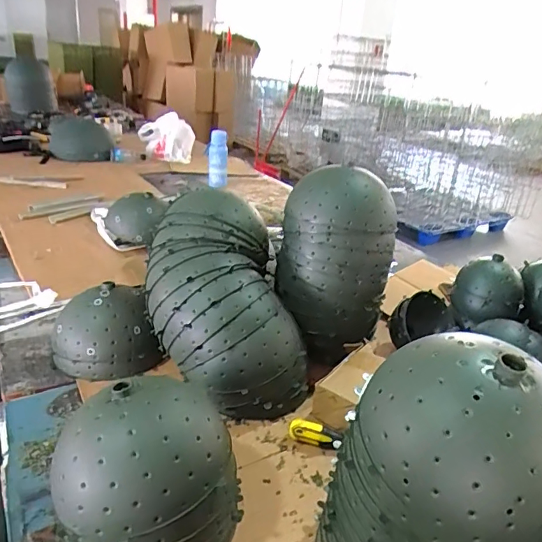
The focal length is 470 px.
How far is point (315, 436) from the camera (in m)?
0.71
